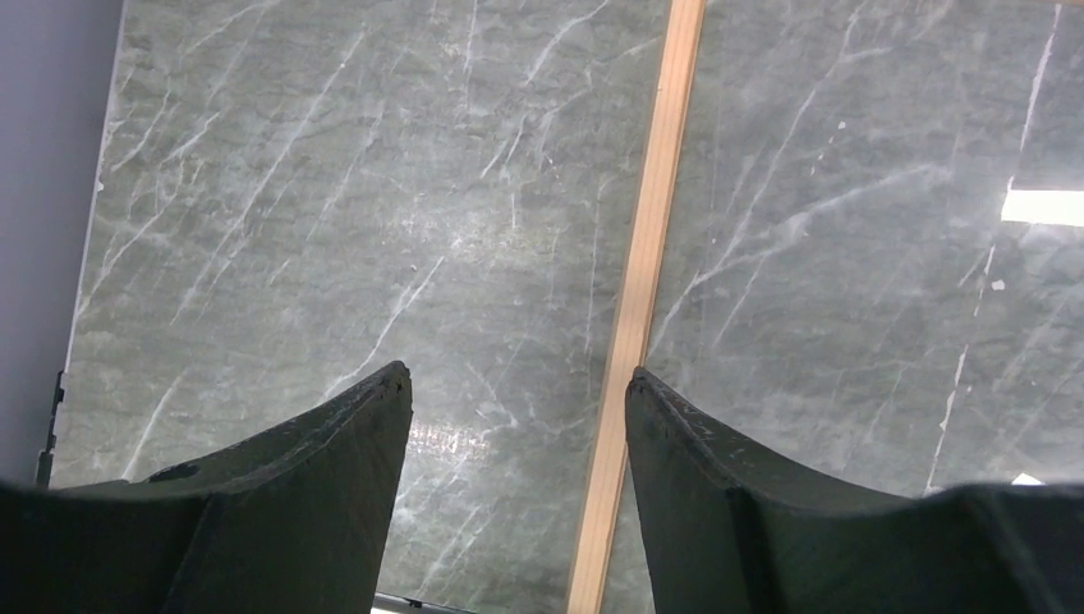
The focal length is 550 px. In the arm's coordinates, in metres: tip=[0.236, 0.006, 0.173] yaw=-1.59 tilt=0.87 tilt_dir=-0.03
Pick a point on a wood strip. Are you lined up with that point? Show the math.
Wood strip: at (642, 291)
Where the gripper would land if lowered straight down: (525, 336)
Error right in the picture: about 0.062 m
Error up in the picture: about 0.026 m
Picture right, in the arm's axes = (cos(yaw), sin(yaw)) = (cos(-1.59), sin(-1.59)) = (-0.019, -1.000)
Picture up, in the arm's axes = (-sin(yaw), cos(yaw)) = (1.000, -0.019)
Move = error right * picture right + error up * picture up = 0.062 * (-0.019, -1.000) + 0.026 * (1.000, -0.019) = (0.025, -0.062) m
New position = tip + move = (0.236, 0.006) + (0.025, -0.062) = (0.261, -0.056) m
Length of the move = sqrt(0.025^2 + (-0.062)^2) = 0.067 m
Lined up (within 0.02 m)? 0.067 >= 0.02, so no
